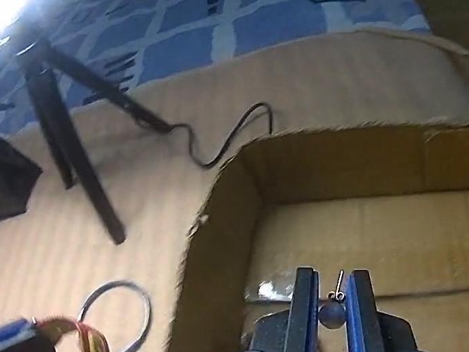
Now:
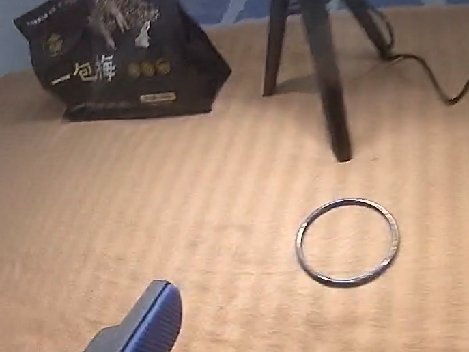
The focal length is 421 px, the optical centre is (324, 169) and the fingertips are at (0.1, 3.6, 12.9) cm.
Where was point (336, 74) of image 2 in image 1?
[89, 165]
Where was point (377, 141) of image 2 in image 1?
[143, 219]
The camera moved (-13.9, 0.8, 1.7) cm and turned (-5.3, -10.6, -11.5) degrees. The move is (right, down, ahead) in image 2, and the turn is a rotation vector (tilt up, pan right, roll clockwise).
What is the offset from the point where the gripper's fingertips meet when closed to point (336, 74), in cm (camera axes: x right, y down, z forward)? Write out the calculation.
Match in image 1: (89, 165)
Lens distortion: too large to triangulate
Depth ≈ 32.2 cm
Right of the camera ≈ 1.0 cm
Down from the camera ≈ -7.4 cm
Offset = (right, down, depth) - fingertips = (1.0, -7.4, 32.2) - (0.1, 3.6, 12.9) = (0.9, -11.0, 19.3) cm
Between the fingers? no
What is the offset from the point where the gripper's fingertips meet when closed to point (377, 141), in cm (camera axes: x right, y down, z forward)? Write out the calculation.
Match in image 1: (143, 219)
Lens distortion: too large to triangulate
Depth ≈ 34.6 cm
Right of the camera = (x - centre x) * depth / focal length = (377 - 324) * 34.6 / 421 = 4.4 cm
Down from the camera = (y - centre y) * depth / focal length = (141 - 169) * 34.6 / 421 = -2.3 cm
Offset = (right, down, depth) - fingertips = (4.4, -2.3, 34.6) - (0.1, 3.6, 12.9) = (4.3, -5.9, 21.7) cm
Between the fingers? no
